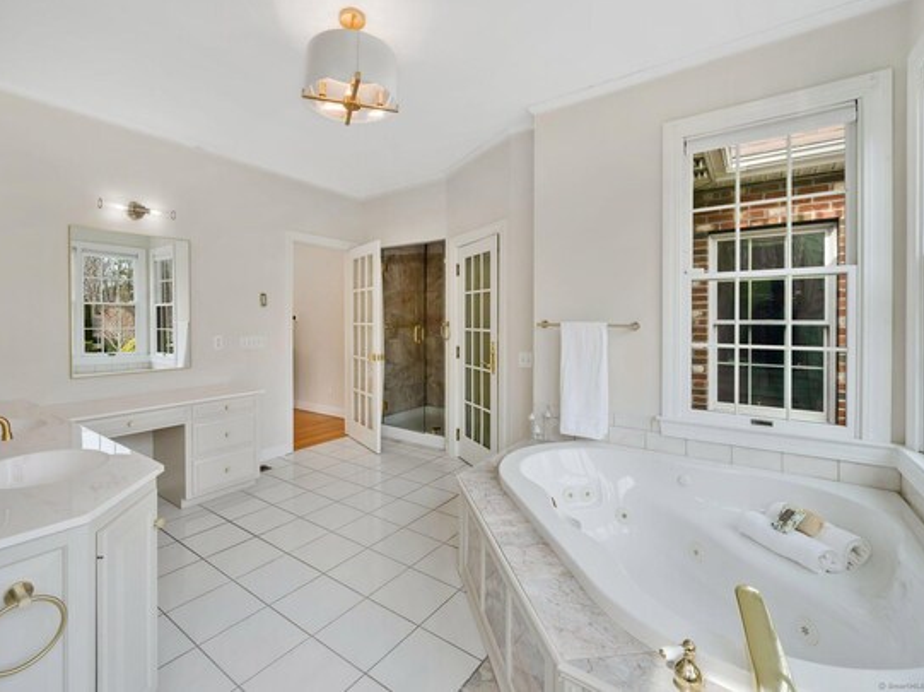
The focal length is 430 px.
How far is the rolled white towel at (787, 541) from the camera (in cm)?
166.8
